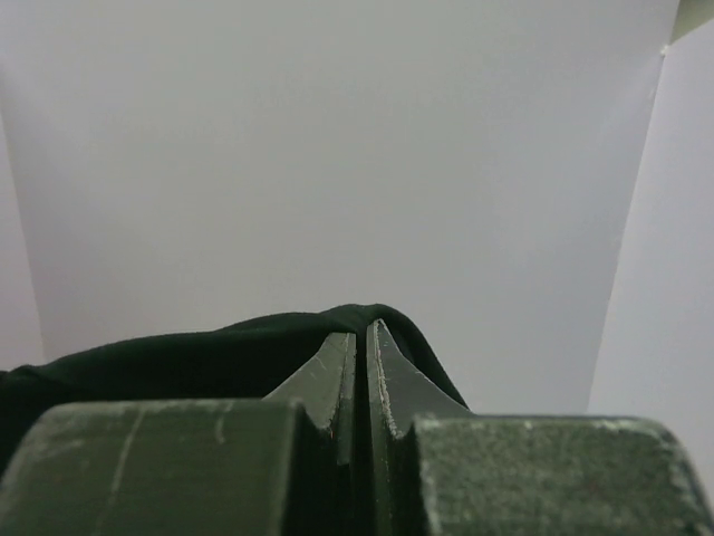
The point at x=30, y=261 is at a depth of 38 in.
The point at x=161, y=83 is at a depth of 32 in.
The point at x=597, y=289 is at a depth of 31 in.
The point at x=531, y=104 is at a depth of 28 in.
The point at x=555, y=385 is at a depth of 33 in.
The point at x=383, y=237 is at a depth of 32 in.
